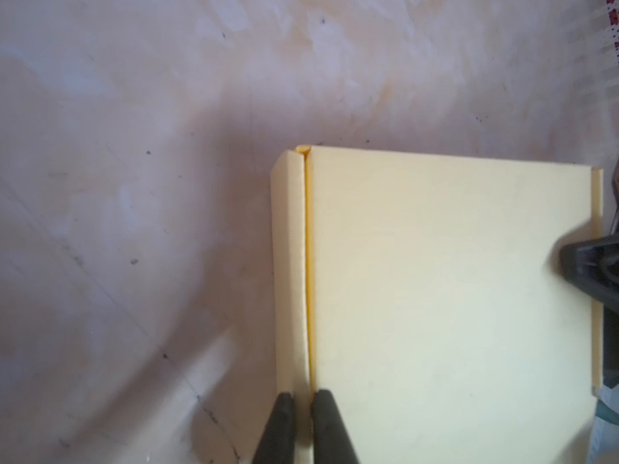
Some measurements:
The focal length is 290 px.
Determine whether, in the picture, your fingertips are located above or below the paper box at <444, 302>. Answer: The fingertips appear below the paper box at <444, 302> in the picture.
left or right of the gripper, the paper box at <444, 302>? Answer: Easy: right.
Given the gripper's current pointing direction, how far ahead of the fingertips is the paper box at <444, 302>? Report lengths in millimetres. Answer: Roughly 32 millimetres ahead of the tips.
